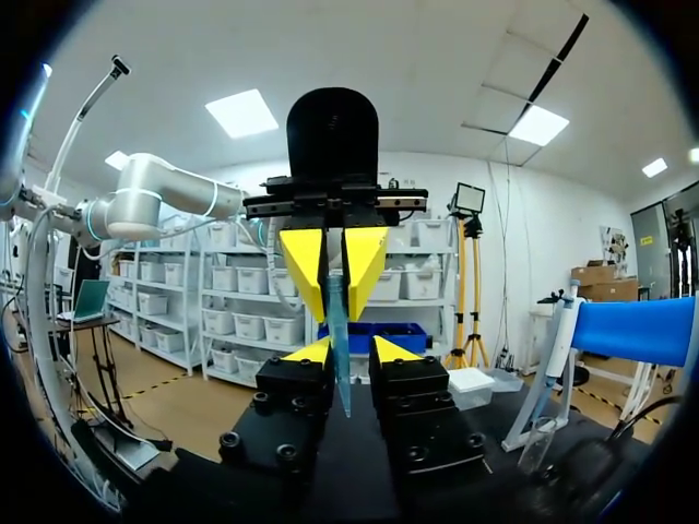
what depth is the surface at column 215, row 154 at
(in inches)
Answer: Approximately 95.7 inches.
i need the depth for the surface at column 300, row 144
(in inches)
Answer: Depth: 6.5 inches.
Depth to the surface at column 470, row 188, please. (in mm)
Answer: Approximately 1559 millimeters.
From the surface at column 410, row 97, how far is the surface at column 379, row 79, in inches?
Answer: 13.6 inches
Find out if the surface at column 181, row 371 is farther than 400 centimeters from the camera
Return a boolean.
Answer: False
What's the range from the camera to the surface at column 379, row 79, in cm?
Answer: It's roughly 146.2 centimeters from the lens.
